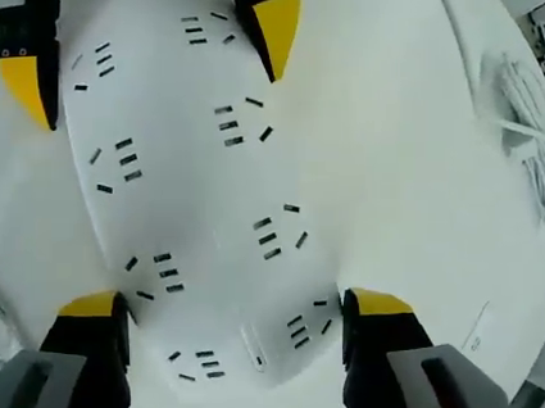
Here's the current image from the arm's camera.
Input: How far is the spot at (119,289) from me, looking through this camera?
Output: Its depth is about 9.5 centimeters.
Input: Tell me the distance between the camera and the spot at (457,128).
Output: The camera is 16.6 centimeters from the spot at (457,128).
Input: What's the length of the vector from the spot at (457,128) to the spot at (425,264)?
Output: My estimate is 10.2 centimeters.
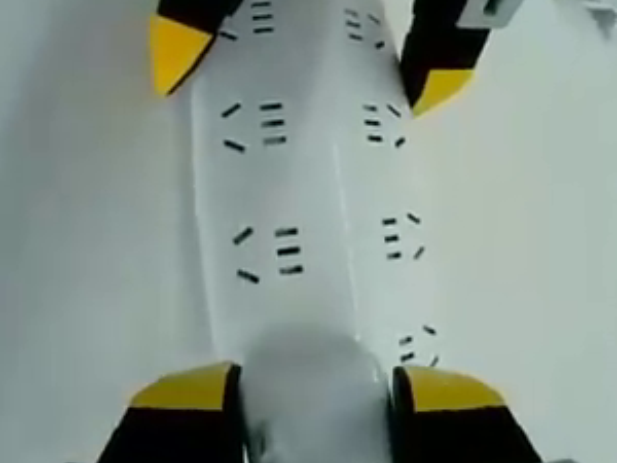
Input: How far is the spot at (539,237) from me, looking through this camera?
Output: Its depth is about 22.3 centimeters.
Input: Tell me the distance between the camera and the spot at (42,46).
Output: The camera is 14.8 centimeters from the spot at (42,46).
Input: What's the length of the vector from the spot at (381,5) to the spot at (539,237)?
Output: My estimate is 15.3 centimeters.
